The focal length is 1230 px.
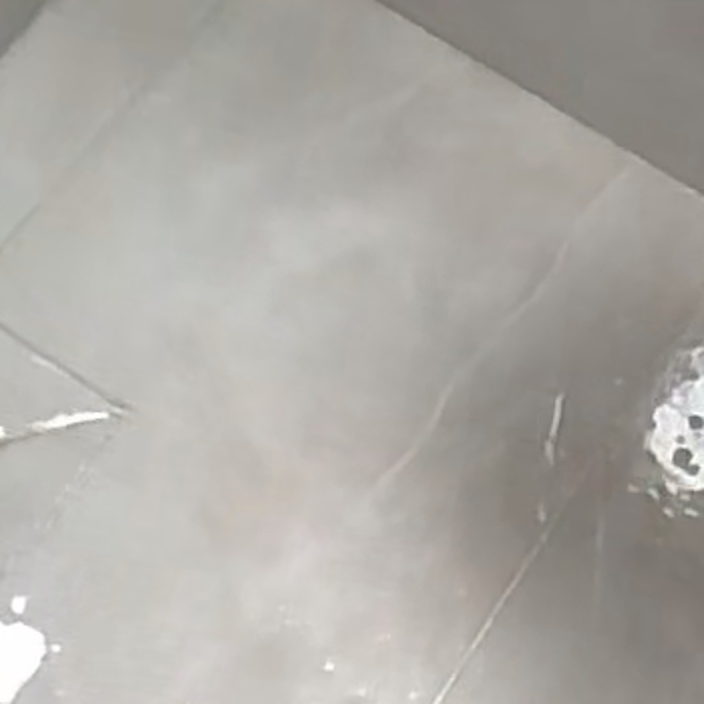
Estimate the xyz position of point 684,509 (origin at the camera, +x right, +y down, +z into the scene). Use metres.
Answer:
(0.215, 0.102, 0.780)

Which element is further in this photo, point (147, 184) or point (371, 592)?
point (147, 184)

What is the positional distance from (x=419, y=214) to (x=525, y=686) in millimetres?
339

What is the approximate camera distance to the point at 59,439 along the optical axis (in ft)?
2.616

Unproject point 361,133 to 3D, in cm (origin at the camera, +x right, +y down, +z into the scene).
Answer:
(0.7, -15.8, 89.6)

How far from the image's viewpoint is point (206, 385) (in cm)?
81.9

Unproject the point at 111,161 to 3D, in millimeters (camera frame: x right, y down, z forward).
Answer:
(-164, -131, 865)

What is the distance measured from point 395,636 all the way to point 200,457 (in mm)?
170

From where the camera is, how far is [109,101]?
87.7 cm

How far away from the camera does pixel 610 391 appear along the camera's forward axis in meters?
0.826

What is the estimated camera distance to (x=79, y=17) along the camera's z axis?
895 millimetres

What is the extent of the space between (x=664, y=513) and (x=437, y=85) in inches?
13.85

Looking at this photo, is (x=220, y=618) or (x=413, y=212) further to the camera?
(x=413, y=212)

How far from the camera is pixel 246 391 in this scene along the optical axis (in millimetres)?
821

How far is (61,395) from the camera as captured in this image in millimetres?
810

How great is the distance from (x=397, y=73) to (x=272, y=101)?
0.306ft

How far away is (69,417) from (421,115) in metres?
0.329

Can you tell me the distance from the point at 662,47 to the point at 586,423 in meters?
0.248

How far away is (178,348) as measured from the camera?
0.828 m

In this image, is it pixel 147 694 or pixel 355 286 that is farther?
pixel 355 286

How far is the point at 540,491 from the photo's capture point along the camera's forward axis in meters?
0.786
